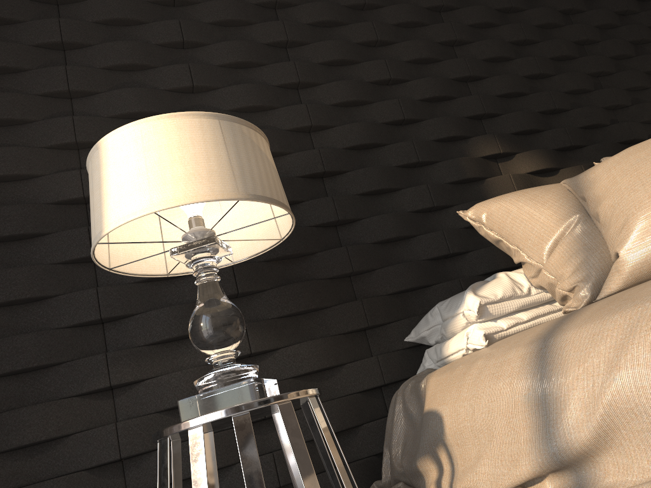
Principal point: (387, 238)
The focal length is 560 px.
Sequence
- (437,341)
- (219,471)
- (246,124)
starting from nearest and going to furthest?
(246,124)
(219,471)
(437,341)

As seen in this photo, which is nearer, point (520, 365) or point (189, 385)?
point (520, 365)

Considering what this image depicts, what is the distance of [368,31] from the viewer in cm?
241

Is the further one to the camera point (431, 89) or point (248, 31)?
point (431, 89)

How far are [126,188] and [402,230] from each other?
1.11m

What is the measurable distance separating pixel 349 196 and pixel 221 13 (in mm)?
891

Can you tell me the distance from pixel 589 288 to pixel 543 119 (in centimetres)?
143

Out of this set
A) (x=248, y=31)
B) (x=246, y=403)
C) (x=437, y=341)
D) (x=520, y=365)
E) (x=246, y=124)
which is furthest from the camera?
(x=248, y=31)

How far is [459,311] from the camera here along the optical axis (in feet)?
5.34

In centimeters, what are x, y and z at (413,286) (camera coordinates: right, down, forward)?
(10, 17, 202)

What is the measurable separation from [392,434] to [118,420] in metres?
0.79

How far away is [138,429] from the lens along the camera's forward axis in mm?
1569

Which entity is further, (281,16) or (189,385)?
(281,16)

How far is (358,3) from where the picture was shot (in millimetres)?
2457

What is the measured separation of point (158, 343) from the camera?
1.69 meters

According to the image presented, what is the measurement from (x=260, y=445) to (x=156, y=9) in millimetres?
1638

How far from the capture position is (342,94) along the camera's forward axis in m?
2.23

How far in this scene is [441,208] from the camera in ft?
7.29

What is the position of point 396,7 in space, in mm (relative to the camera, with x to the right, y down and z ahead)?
(43, -1039, 2521)

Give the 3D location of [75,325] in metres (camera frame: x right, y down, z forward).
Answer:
(-0.91, 0.25, 1.63)

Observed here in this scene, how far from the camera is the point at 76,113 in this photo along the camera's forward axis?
74.3 inches

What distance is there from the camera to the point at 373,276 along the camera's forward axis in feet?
6.60

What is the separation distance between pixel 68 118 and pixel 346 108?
983 mm
